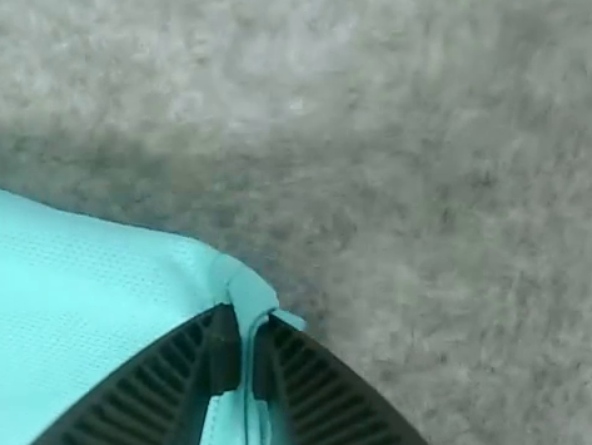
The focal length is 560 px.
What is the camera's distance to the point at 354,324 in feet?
0.591

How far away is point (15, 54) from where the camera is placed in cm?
16.7

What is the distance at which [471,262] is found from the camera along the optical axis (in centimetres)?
18.0

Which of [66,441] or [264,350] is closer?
[66,441]

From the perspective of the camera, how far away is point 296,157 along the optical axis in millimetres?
174

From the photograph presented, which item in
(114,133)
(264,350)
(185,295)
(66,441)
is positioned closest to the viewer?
(66,441)

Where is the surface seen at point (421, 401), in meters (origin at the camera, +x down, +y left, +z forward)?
(0.058, -0.040, 0.183)

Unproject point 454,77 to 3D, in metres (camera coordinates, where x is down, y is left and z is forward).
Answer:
(-0.044, -0.049, 0.175)

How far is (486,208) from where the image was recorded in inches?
7.05

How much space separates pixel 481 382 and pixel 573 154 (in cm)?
7.8

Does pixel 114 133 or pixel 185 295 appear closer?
pixel 185 295

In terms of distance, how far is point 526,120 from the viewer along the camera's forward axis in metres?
0.178

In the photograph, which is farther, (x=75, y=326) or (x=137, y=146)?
(x=137, y=146)

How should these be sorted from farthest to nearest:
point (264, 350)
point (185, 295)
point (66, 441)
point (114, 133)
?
point (114, 133)
point (185, 295)
point (264, 350)
point (66, 441)

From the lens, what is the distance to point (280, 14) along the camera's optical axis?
0.171m

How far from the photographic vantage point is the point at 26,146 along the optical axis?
0.169 metres

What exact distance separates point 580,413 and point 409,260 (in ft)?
0.250

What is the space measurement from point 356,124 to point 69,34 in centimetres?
9.0

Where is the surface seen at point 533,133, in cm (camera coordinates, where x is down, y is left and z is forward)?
(-2.8, -7.4, 17.8)

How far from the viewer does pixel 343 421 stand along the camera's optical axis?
0.312ft

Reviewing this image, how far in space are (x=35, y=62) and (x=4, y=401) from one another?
0.321ft

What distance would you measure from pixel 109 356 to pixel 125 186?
52mm

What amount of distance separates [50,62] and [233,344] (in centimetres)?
10.5
